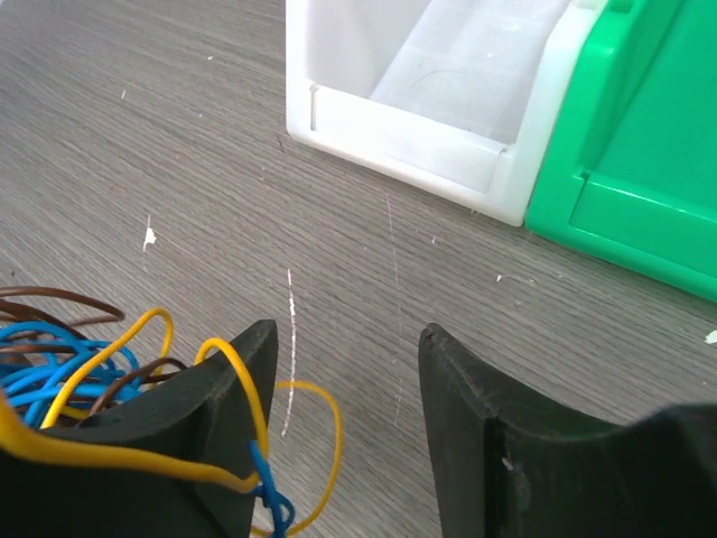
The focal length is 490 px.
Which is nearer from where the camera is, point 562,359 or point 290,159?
point 562,359

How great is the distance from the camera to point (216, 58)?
12.45 inches

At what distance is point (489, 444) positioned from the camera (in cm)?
7.1

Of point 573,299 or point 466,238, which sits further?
point 466,238

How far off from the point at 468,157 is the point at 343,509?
15.1cm

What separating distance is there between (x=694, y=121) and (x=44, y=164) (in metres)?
0.387

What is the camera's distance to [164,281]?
0.880 ft

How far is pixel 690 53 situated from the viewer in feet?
0.703

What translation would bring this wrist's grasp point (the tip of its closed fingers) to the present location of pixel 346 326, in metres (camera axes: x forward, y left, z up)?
(0.076, 0.001, -0.007)

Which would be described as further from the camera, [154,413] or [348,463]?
[348,463]

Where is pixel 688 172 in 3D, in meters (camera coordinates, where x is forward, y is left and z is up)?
(0.199, -0.136, 0.040)

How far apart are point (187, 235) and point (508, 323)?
17.9 centimetres

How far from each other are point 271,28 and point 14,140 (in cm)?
21.6

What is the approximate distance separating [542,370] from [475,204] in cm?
7.1

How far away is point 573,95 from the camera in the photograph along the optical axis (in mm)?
154

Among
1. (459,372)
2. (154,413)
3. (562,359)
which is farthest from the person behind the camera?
(562,359)

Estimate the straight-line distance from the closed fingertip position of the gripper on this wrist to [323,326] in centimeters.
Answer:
8.1

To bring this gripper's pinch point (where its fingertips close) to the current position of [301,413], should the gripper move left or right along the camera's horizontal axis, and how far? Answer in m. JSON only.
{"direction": "left", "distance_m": 0.021}

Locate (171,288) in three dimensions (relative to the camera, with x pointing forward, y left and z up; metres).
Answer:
(0.265, 0.102, -0.011)

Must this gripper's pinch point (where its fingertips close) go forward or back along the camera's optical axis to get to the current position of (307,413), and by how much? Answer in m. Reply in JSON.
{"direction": "forward", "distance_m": 0.068}

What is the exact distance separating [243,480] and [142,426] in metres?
0.038

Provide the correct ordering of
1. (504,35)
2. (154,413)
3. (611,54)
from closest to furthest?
(154,413), (611,54), (504,35)

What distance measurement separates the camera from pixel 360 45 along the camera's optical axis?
23.9 cm

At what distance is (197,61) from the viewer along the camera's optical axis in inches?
12.66

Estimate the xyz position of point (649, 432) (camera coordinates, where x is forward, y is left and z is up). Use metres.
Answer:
(0.039, -0.023, -0.013)

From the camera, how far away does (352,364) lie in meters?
0.218

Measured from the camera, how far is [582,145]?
0.159m
